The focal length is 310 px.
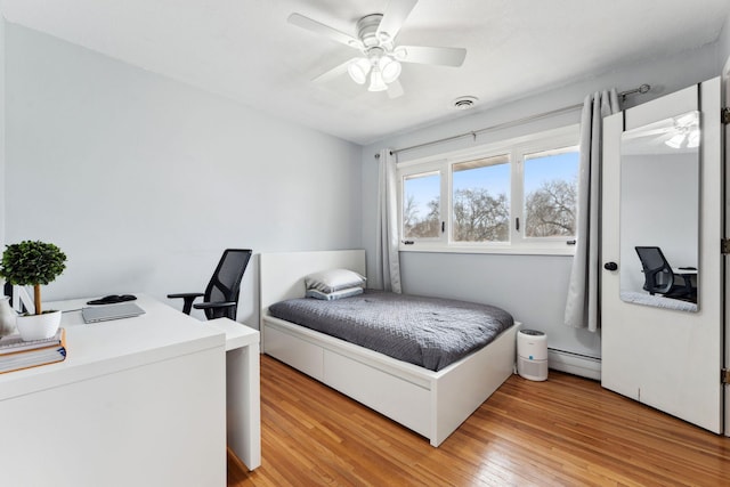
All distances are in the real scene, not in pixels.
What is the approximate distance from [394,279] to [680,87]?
2.86 m

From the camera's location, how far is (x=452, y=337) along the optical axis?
6.41 feet

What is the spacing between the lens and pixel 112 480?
1015 millimetres

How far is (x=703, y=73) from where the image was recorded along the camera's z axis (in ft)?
6.81

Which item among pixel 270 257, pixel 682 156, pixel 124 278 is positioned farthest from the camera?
pixel 270 257

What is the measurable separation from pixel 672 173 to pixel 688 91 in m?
0.50

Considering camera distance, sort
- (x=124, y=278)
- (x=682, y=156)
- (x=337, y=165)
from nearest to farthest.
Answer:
(x=682, y=156)
(x=124, y=278)
(x=337, y=165)

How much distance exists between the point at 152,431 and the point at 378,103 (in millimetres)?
2863

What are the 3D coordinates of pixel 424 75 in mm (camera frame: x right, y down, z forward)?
(473, -1325, 2424)

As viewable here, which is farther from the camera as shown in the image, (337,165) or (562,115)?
(337,165)

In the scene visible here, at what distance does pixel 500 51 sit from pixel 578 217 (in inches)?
54.7

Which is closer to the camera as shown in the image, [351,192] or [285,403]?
[285,403]

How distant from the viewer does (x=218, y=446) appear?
4.12ft

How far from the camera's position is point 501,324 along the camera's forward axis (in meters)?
2.45

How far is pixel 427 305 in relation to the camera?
2.84 meters

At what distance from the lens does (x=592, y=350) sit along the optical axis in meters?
2.51

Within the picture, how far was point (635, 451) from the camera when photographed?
1.65 meters

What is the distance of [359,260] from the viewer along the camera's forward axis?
404cm

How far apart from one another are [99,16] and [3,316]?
178cm

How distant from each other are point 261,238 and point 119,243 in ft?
3.80

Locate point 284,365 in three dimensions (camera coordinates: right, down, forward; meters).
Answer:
(-0.74, 1.12, 2.81)

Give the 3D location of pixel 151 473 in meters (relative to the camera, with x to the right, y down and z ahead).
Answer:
(-0.76, 0.82, 1.09)

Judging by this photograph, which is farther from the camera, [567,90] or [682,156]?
[567,90]
